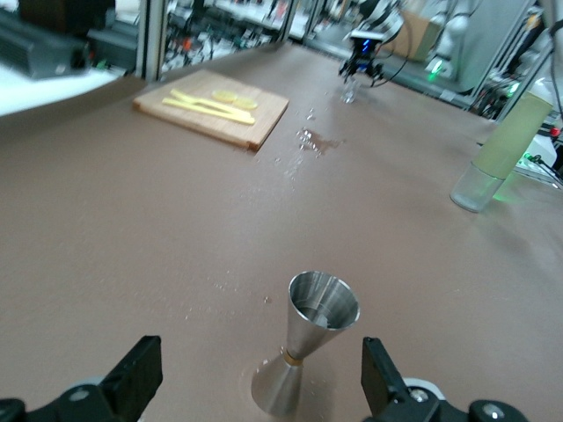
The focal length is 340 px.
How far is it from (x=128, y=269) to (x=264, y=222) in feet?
0.601

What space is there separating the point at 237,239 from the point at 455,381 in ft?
0.912

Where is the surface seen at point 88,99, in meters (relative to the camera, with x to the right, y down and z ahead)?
(-0.342, -0.201, 0.589)

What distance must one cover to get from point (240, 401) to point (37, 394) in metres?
0.140

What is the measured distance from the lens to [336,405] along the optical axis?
0.284 meters

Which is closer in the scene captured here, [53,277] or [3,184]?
[53,277]

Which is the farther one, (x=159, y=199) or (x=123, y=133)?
(x=123, y=133)

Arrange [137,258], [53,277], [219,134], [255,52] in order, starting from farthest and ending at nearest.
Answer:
[255,52] → [219,134] → [137,258] → [53,277]

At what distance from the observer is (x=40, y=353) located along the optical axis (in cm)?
25.0

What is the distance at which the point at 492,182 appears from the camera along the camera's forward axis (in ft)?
2.151

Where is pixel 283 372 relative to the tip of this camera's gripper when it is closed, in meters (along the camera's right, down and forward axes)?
(0.010, 0.057, 0.094)

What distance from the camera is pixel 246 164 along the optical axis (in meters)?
0.571

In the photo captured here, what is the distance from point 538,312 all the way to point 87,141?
27.08 inches

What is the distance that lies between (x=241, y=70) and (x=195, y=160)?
61.7cm

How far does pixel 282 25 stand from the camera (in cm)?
166.3

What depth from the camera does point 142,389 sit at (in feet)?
0.430

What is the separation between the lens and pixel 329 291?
0.773 feet

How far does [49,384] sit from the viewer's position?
23.6 cm

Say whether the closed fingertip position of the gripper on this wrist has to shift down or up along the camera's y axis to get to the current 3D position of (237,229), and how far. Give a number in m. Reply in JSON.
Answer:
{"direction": "up", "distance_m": 0.043}

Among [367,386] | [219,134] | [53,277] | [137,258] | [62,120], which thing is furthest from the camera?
[219,134]

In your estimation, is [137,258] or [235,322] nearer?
[235,322]

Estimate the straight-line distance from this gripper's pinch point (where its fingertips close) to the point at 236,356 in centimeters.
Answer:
14.6

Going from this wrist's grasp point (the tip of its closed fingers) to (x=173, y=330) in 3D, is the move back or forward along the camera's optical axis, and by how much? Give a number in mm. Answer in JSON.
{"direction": "forward", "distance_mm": 132}

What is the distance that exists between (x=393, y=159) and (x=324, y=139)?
178 millimetres

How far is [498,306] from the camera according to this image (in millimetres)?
463

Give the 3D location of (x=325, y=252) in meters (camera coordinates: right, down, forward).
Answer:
(0.054, 0.050, 0.448)

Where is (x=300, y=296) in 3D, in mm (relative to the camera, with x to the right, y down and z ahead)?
(11, 56, 233)
